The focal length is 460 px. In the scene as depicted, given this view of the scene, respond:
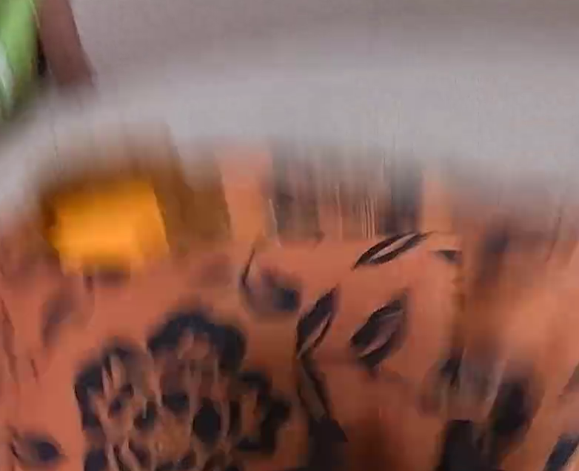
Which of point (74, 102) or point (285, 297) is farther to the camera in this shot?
point (74, 102)

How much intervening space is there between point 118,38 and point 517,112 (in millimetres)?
349

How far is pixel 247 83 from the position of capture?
1.202 ft

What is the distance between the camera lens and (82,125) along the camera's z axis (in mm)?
396

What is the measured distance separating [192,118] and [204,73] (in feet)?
0.205

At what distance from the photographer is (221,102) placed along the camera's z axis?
35.3 centimetres

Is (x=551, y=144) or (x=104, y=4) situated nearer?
(x=551, y=144)

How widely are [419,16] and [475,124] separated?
11.2cm

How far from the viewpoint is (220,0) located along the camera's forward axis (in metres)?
0.346

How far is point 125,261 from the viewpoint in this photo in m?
0.220

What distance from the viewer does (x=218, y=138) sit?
1.035 feet

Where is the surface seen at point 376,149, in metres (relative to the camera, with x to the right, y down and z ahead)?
(0.050, -0.051, 0.265)

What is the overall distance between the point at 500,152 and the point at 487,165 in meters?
0.016

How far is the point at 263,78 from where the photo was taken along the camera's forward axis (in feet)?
1.198

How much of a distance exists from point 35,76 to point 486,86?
446 millimetres

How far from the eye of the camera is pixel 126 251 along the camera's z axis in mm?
220

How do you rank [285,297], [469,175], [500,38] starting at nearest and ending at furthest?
[285,297] < [469,175] < [500,38]

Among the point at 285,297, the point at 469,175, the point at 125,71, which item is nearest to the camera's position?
the point at 285,297

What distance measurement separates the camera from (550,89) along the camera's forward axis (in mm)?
281

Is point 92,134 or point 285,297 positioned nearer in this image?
point 285,297

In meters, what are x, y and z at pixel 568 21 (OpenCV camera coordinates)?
(0.200, -0.176, 0.277)

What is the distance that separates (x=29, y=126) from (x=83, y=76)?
0.084 meters

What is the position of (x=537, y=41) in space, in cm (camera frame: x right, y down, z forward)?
(18.0, -15.9, 29.4)
